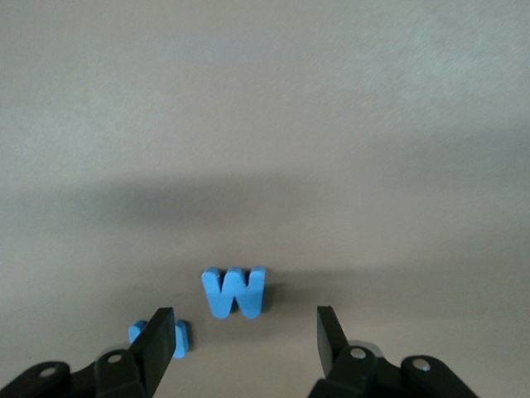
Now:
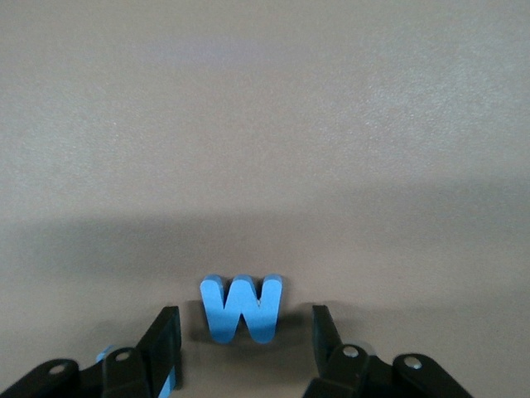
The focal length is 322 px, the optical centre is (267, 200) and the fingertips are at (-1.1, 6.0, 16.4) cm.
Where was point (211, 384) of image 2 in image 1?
[215, 346]
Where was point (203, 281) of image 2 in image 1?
[203, 273]
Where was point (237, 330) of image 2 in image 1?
[231, 310]
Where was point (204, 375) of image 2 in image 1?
[210, 340]
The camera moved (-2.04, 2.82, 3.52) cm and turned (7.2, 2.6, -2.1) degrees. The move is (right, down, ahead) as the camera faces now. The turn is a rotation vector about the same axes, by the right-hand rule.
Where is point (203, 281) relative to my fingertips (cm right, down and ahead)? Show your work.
Match in image 1: (203, 273)
Lens distortion: small
With the camera's turn undone = (203, 273) rotated by (-7.2, -2.6, 2.1) degrees = (181, 315)
Parallax in y = 315 - 281 = 34 px
Pixels from centre = 315 - 200 = 115 px
Depth = (focal length · move down - pixels from centre · move ahead) / parallax = (322 · 2.82 - 115 · 3.52) / 34 = (908.04 - 404.8) / 34 = 503.24 / 34 = 14.8 cm
Right of the camera = (x - centre x) · depth / focal length = (203 - 267) · 14.8 / 322 = -2.9 cm
Down from the camera = (y - centre y) · depth / focal length = (281 - 200) · 14.8 / 322 = 3.7 cm
Offset = (right, down, depth) - fingertips = (-2.9, 3.7, 14.8) - (-1.1, 6.0, 16.4) = (-1.8, -2.3, -1.6) cm
Between the fingers? no
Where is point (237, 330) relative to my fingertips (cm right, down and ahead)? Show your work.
Match in image 1: (231, 310)
Lens distortion: small
With the camera's turn undone = (231, 310) rotated by (-7.2, -2.6, 2.1) degrees = (209, 357)
Parallax in x = 209 - 237 = -28 px
Pixels from centre = 209 - 267 = -58 px
Depth = (focal length · move right - pixels from centre · move ahead) / parallax = (322 · (-2.04) - (-58) · 3.52) / (-28) = (-656.88 - (-204.16)) / (-28) = -452.72 / (-28) = 16.2 cm
Right of the camera = (x - centre x) · depth / focal length = (237 - 267) · 16.2 / 322 = -1.5 cm
Down from the camera = (y - centre y) · depth / focal length = (330 - 200) · 16.2 / 322 = 6.5 cm
Offset = (right, down, depth) - fingertips = (-1.5, 6.5, 16.2) - (-1.1, 6.0, 16.4) = (-0.4, 0.5, -0.2) cm
Between the fingers? yes
